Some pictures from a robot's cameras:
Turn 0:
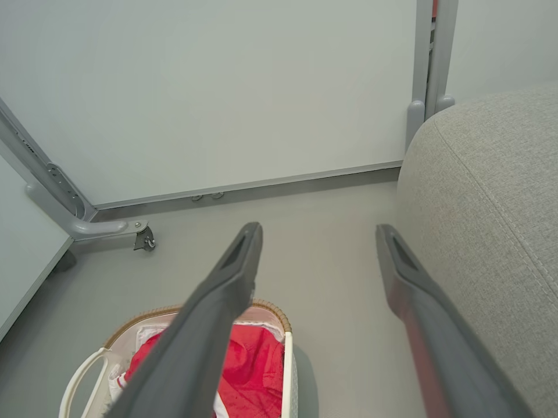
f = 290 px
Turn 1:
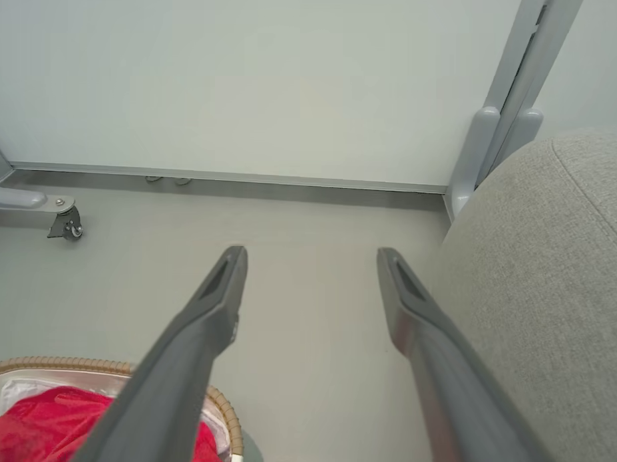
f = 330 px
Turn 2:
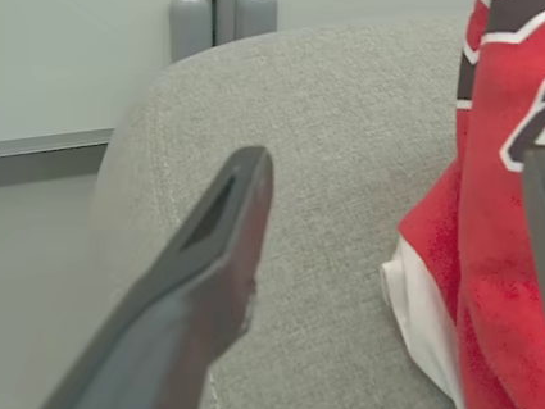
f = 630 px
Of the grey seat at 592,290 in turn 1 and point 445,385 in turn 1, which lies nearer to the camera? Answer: It's point 445,385 in turn 1.
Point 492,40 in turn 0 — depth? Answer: I'd say 21.1 inches.
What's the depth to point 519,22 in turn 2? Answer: 6.2 inches from the camera.
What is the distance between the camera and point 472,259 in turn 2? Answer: 6.4 inches.
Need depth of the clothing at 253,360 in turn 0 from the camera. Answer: Somewhere near 15.2 inches.
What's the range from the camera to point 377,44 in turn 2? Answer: Looks like 14.0 inches.
